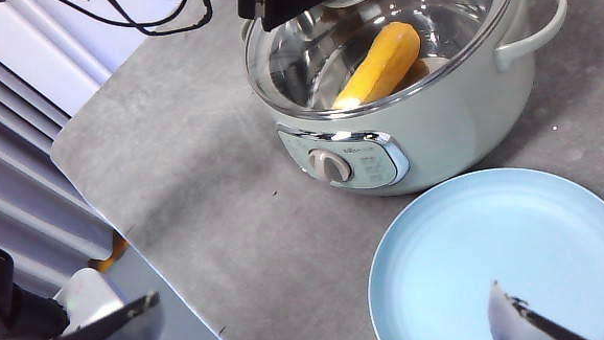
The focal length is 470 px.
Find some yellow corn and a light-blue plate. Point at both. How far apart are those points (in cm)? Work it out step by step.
Yellow corn: pixel (395, 48), depth ≈ 43.8 cm
Light-blue plate: pixel (527, 230), depth ≈ 38.8 cm
Offset in the image plane ≈ 19.5 cm
Depth offset = 43.8 - 38.8 = 5.0 cm
Straight-line distance = √(offset in the image plane² + depth offset²) = √(19.5² + 5.0²) = 20.1 cm
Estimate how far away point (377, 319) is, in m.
0.39
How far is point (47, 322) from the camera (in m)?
0.54
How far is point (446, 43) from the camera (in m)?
0.48
